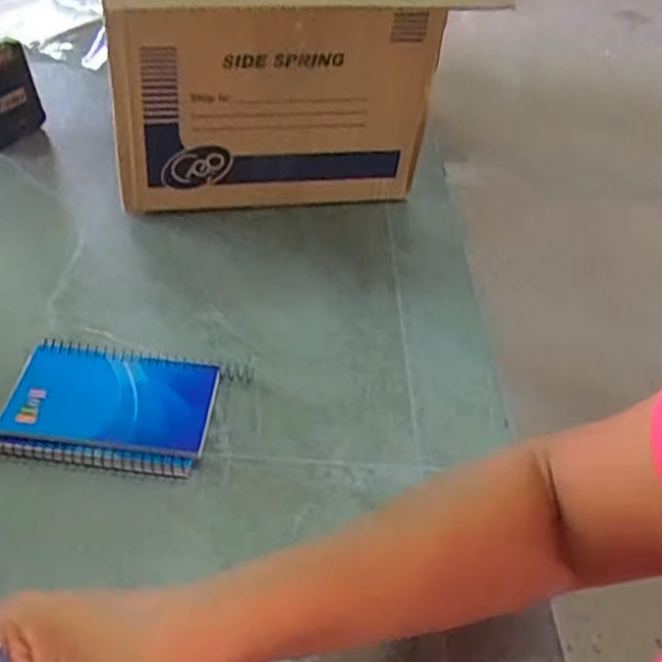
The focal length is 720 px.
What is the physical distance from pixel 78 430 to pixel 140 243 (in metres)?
0.220

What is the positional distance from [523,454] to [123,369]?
0.271m

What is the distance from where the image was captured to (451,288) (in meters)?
0.635

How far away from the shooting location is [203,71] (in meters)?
0.579

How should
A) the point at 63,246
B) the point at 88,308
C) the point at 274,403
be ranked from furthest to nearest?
1. the point at 63,246
2. the point at 88,308
3. the point at 274,403

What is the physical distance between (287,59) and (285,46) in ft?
0.174

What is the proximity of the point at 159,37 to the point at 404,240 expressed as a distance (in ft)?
0.885

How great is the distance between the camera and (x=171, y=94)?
1.924 feet

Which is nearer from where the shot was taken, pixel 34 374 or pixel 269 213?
pixel 34 374

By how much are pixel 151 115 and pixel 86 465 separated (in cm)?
31.0

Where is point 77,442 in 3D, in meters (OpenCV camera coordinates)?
(-0.159, 0.070, 0.439)

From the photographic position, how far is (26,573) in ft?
1.282

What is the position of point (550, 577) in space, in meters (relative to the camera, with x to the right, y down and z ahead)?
(0.106, 0.120, 0.354)

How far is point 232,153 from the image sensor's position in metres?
0.633

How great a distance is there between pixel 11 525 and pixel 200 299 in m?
0.231

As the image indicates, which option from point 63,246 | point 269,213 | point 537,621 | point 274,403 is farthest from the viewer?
point 269,213

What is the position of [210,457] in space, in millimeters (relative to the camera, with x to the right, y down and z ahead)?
(-77, 81, 454)

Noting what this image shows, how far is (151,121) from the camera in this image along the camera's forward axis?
600 mm

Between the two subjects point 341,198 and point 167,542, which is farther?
point 341,198

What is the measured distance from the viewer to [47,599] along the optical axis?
244 millimetres

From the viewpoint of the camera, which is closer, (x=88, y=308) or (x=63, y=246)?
(x=88, y=308)

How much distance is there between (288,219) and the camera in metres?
0.682

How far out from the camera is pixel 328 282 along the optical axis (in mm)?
611
